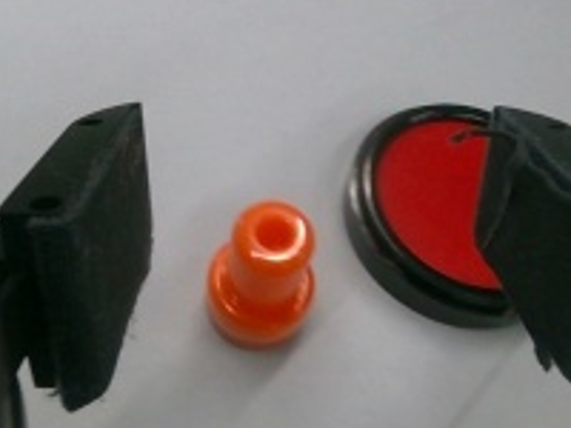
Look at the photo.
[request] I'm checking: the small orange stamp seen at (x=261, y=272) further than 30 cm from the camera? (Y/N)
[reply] N.
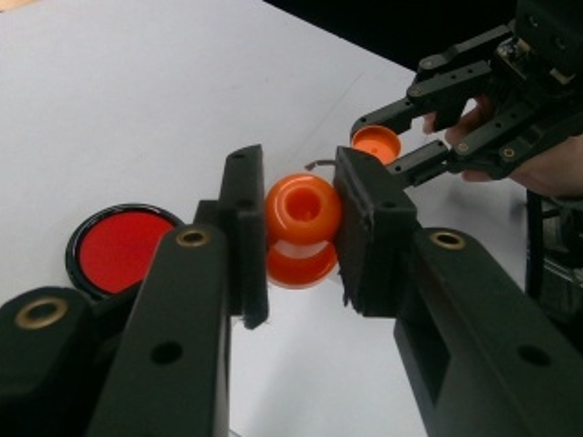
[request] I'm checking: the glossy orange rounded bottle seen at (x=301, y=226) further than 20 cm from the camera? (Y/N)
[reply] N.
